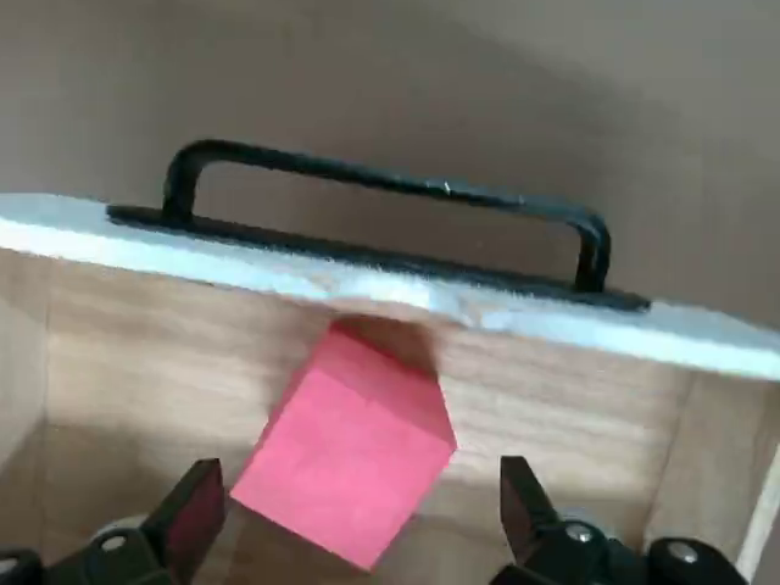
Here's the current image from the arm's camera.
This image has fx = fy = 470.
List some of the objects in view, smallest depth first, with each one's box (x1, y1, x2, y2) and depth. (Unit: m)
- pink cube: [232, 325, 456, 569], 0.167 m
- wooden drawer: [0, 195, 780, 584], 0.228 m

